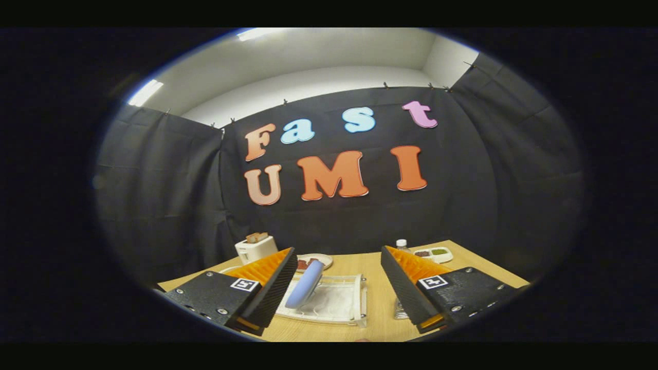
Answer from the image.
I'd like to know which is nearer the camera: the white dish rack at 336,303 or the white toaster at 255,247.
The white dish rack

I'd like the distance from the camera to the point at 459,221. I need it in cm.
70.9 centimeters

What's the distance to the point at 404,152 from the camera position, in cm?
77.4 centimeters

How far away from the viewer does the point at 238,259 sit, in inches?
29.2 inches

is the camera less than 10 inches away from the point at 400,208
Nope

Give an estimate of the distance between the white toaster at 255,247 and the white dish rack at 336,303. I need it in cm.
41.2 centimeters

